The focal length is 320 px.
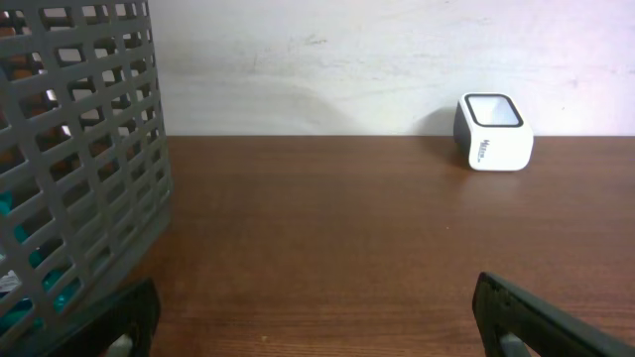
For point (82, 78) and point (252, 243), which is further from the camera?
point (252, 243)

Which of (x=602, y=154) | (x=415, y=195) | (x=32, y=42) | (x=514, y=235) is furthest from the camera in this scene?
(x=602, y=154)

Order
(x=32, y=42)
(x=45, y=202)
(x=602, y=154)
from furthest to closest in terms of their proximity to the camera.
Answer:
(x=602, y=154) > (x=45, y=202) > (x=32, y=42)

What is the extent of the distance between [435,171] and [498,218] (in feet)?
0.430

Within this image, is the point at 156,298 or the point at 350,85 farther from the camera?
the point at 350,85

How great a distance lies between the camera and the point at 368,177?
1.611 ft

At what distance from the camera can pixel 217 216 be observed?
1.358 feet

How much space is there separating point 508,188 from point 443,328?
269 millimetres

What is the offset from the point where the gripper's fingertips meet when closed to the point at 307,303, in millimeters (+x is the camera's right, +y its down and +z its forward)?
(-10, 81, 199)

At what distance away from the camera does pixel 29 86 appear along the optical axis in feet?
0.595

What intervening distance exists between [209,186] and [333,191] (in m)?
0.185

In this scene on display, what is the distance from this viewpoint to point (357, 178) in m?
0.489

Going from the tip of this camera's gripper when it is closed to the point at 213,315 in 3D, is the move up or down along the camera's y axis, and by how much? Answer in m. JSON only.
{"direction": "down", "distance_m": 0.088}

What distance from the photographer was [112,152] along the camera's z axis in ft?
0.856

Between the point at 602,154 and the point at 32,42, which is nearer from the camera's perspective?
the point at 32,42

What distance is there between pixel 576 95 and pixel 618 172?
0.165 metres

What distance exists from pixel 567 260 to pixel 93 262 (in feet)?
1.466

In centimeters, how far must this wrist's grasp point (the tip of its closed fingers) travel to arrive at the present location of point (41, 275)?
20.8

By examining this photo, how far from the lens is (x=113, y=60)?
250mm

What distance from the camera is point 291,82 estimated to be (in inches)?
23.51

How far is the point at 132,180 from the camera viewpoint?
29.6cm

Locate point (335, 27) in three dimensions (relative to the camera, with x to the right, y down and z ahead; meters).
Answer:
(0.029, -0.258, 0.545)

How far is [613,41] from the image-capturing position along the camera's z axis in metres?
0.524

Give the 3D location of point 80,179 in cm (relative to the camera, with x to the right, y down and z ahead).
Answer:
(-17.1, 0.1, 22.9)

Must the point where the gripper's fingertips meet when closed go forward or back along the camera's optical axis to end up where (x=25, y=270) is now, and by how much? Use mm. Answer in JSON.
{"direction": "forward", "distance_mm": 97}

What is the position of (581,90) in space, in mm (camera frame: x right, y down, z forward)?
(469, -158, 567)

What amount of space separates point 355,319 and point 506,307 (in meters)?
0.219
